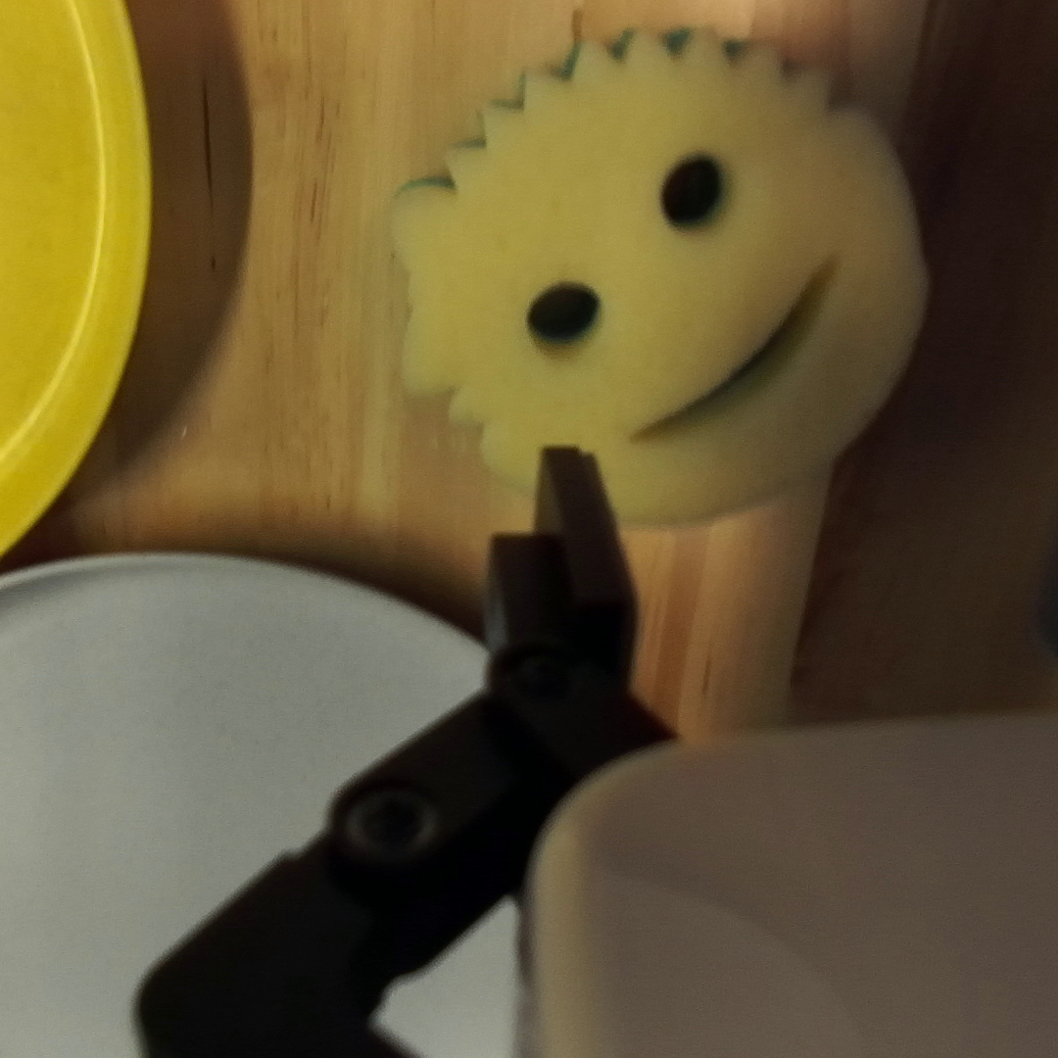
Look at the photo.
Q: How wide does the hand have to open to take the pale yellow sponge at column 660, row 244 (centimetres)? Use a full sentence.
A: The pale yellow sponge at column 660, row 244 is roughly 9.7 cm across.
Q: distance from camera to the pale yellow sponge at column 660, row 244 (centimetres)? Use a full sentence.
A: Relative to the camera, the pale yellow sponge at column 660, row 244 sits at a depth of 19.5 cm.
